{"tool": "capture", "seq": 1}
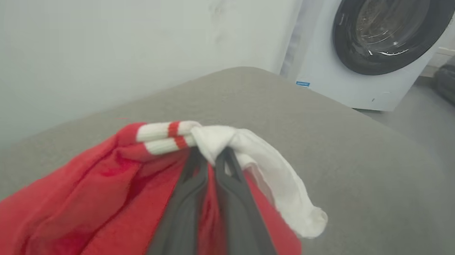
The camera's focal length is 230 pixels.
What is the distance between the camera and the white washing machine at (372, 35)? about 97.3 cm
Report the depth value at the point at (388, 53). about 99.9 cm
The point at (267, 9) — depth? about 78.1 cm
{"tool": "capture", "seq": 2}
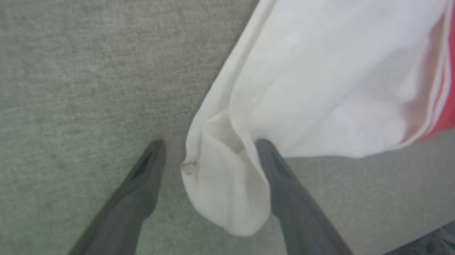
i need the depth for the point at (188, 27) about 10.1 cm
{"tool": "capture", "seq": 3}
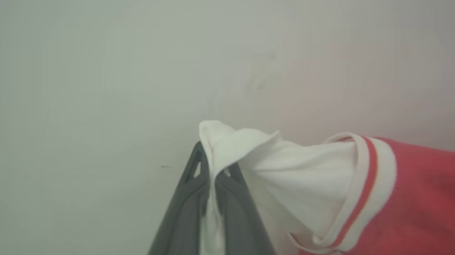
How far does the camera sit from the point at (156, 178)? about 29.8 cm
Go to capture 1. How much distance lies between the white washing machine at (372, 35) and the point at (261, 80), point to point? about 70.8 cm
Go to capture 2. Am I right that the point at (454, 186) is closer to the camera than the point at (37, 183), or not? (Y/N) N
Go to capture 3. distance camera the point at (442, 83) about 24.9 cm
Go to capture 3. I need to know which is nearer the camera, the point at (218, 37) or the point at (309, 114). the point at (218, 37)
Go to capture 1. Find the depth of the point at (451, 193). about 35.9 cm
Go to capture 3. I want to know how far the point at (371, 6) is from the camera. about 21.5 cm
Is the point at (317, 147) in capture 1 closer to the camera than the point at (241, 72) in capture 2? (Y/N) N
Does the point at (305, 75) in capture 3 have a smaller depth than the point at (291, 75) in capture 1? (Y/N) Y
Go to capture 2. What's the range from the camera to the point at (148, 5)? about 9.6 cm
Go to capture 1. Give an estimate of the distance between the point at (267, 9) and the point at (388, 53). about 61.1 cm
